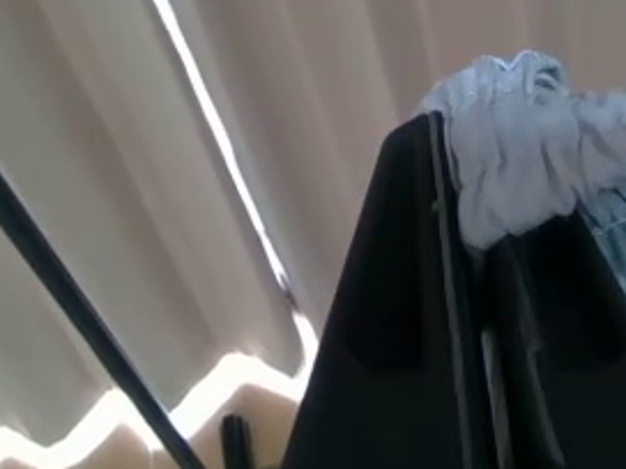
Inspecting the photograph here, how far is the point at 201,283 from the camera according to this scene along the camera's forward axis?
1.072 metres

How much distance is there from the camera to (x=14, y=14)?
0.746m

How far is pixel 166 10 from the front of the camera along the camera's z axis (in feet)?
2.501

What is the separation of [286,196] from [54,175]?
0.273 m

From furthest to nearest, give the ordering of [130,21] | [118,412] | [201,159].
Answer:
1. [118,412]
2. [201,159]
3. [130,21]

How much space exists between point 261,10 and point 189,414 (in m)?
0.650

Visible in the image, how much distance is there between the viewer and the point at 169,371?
1.138 meters

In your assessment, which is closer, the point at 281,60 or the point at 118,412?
the point at 281,60

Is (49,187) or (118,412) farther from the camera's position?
(118,412)

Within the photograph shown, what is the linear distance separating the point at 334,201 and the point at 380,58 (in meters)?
0.225

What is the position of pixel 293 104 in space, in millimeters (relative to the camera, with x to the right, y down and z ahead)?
(-25, -157, 886)

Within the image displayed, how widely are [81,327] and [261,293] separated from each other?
0.394 metres

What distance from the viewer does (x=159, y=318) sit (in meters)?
1.075

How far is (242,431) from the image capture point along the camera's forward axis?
1148 mm

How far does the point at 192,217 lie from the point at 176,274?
4.69 inches

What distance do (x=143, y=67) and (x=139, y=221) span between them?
0.235 metres

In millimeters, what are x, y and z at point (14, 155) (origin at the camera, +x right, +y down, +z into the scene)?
(-320, -88, 835)

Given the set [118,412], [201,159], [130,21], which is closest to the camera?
[130,21]

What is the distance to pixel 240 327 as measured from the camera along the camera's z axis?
1131 millimetres

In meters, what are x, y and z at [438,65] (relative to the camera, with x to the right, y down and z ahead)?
(0.148, -0.205, 0.875)

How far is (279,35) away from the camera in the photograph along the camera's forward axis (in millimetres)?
820

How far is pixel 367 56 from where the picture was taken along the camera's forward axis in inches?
33.17
